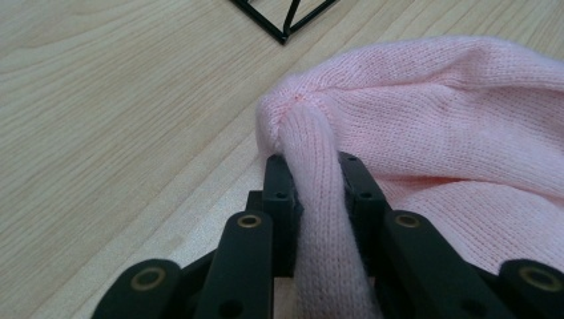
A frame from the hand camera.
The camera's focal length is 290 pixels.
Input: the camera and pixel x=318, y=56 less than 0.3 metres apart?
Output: Yep
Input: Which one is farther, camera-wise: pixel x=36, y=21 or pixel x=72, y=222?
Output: Pixel x=36, y=21
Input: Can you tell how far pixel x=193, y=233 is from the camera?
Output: Approx. 0.118 metres
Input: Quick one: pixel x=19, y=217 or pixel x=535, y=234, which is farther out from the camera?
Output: Pixel x=19, y=217
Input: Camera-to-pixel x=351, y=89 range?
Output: Approx. 0.107 metres
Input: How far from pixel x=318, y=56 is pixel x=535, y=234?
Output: Approx. 0.113 metres
